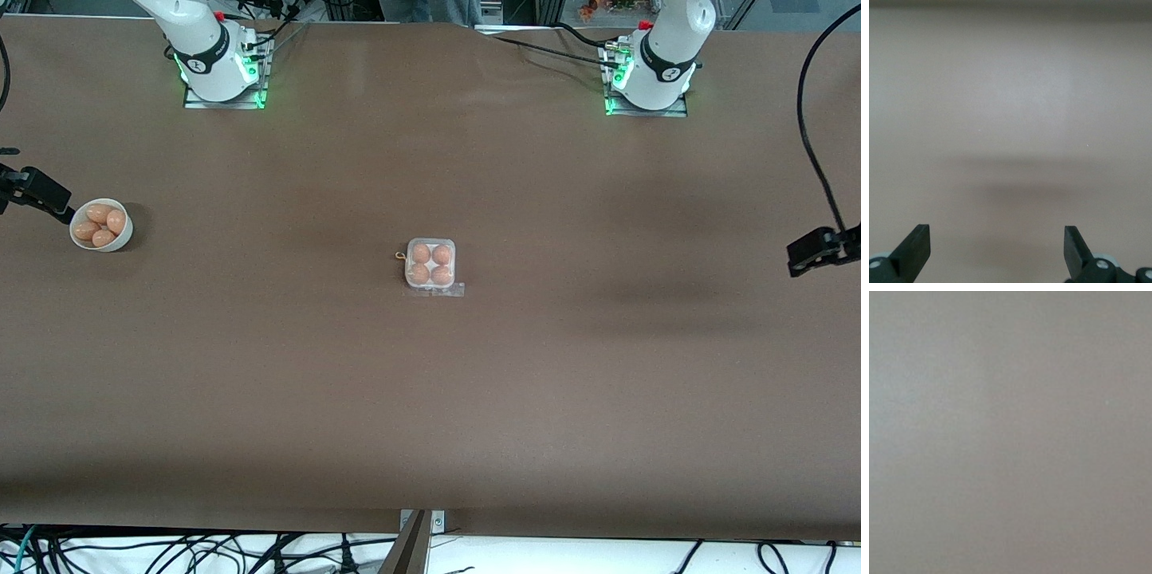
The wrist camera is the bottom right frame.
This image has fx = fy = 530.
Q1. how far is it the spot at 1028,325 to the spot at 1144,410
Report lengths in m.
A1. ~0.15 meters

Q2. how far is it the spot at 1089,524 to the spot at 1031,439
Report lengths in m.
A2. ~0.11 meters

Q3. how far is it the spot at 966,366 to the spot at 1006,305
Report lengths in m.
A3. ~0.08 meters

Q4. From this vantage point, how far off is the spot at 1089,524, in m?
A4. ~0.55 meters

